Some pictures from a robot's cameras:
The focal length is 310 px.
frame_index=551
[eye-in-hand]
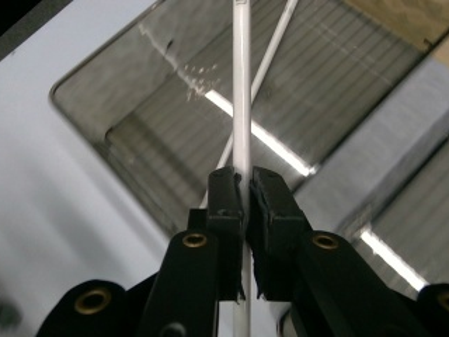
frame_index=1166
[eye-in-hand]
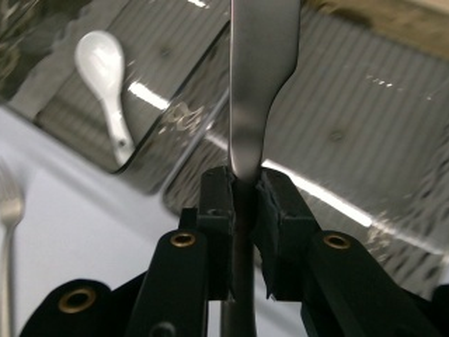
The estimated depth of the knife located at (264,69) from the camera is 9.0 centimetres.
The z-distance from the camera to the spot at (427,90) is 27.1 centimetres.
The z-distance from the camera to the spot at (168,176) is 26.6 centimetres.
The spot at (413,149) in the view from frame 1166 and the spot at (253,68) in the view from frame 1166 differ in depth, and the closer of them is the spot at (253,68) in the view from frame 1166.
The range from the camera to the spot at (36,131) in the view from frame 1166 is 28.9 centimetres.
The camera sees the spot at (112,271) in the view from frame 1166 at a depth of 24.6 centimetres.
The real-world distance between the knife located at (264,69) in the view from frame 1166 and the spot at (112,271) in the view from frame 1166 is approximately 21.9 centimetres.
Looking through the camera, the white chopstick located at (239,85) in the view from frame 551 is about 10.4 centimetres away.
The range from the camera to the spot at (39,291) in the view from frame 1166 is 24.7 centimetres.
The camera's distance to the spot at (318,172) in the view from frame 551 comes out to 24.2 centimetres.
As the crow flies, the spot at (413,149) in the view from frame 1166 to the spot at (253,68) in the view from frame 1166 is 22.3 centimetres.
